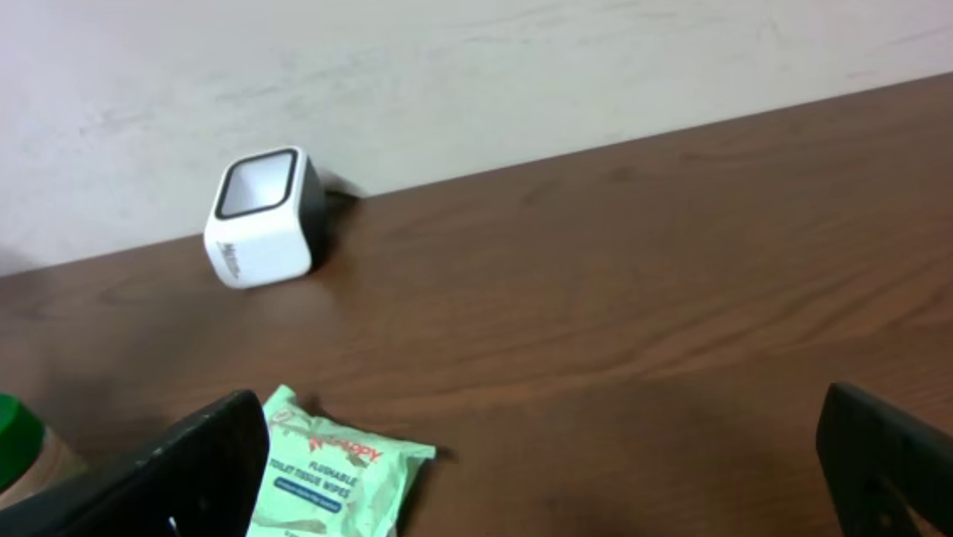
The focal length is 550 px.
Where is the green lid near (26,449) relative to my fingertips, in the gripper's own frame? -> Left: 10.1 in / down: 5.5 in / forward: 5.2 in.
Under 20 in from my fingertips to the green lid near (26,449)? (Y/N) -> Y.
